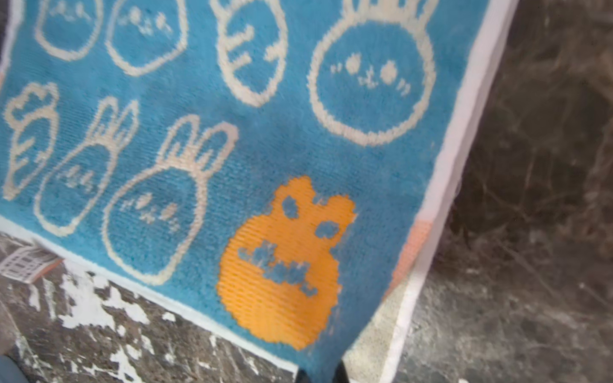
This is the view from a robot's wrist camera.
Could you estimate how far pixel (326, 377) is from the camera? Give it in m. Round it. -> Somewhere near 0.08m.
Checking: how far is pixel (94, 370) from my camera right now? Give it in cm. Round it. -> About 24cm from the camera.
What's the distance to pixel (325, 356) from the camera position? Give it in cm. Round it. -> Estimated at 8cm.
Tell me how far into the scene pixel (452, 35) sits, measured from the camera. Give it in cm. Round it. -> Roughly 10cm.
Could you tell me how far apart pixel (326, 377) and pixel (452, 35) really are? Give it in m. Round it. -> About 0.11m.
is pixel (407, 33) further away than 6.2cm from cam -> Yes.
